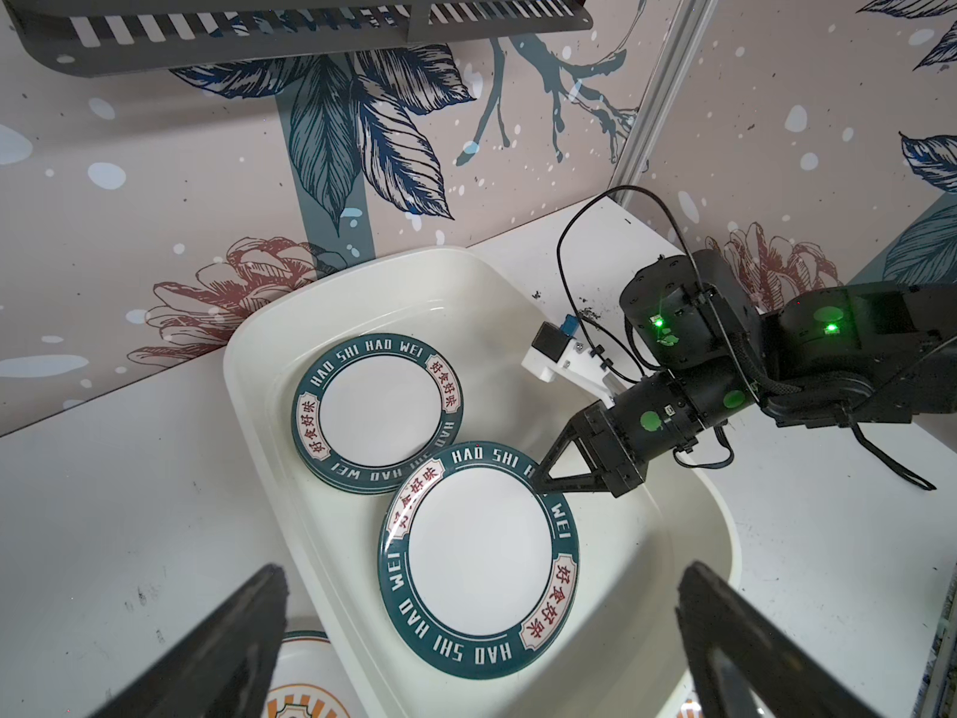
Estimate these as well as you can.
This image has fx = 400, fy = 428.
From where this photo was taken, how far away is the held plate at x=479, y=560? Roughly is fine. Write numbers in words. Fifteen inches
